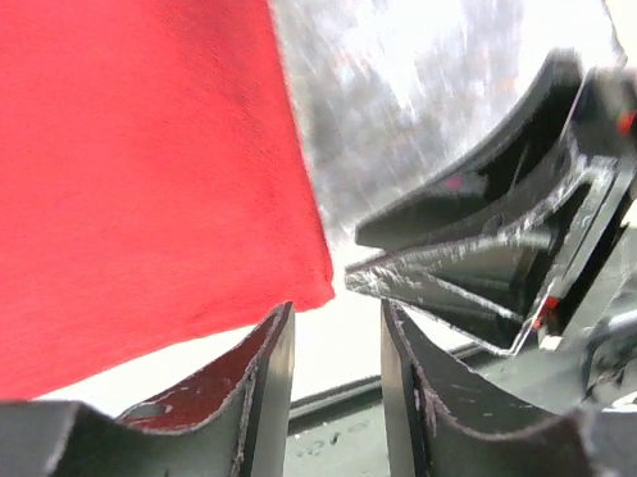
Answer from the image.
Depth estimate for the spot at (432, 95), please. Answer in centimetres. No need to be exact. 27
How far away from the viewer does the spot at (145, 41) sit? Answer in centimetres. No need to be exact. 20
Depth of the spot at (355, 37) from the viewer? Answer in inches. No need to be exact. 10
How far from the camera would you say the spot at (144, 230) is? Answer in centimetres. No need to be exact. 23
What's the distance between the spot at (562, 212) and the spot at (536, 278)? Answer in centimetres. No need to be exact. 3
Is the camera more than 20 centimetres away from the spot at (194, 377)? Nope
